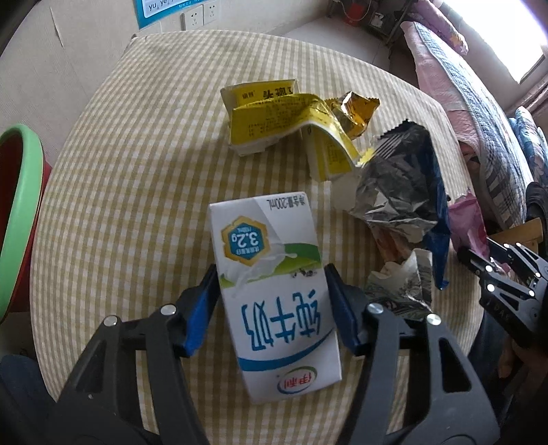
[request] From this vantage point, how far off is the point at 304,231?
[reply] 10.3 cm
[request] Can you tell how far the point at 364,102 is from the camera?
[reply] 15.8 cm
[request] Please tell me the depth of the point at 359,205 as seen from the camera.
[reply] 12.6 cm
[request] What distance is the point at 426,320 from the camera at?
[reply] 6.1 cm
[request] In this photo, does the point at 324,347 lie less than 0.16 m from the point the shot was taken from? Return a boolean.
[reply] true
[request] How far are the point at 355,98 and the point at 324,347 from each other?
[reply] 18.8 cm
